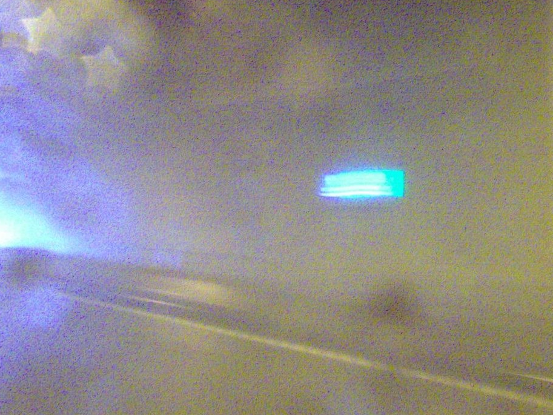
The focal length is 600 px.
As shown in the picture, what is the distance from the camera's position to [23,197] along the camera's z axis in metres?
13.7

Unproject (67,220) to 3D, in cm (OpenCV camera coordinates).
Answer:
(-414, 24, 1213)

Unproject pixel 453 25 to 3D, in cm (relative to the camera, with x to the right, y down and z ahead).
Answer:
(189, -188, 629)

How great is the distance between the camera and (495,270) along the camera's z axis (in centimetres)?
607

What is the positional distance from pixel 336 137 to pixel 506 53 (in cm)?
230

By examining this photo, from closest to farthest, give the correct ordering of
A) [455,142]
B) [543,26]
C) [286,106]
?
[543,26] → [455,142] → [286,106]

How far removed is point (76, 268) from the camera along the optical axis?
11.8 m

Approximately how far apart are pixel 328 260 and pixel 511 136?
8.61 ft

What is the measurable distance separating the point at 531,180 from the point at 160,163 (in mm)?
6116

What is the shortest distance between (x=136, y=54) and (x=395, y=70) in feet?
16.3

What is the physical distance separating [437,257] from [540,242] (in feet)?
3.62

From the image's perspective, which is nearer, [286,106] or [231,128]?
[286,106]

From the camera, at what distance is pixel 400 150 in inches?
271

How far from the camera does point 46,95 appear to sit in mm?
12472

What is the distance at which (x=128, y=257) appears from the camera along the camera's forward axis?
33.9 ft

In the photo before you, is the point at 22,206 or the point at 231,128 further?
the point at 22,206

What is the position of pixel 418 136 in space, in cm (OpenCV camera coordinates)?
(159, -78, 671)

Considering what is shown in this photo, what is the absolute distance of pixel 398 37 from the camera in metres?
6.74

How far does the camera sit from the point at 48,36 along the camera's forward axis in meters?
11.6

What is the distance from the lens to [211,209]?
358 inches

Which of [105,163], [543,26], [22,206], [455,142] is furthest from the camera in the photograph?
[22,206]

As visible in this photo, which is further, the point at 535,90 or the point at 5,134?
the point at 5,134

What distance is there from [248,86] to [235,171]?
47.3 inches
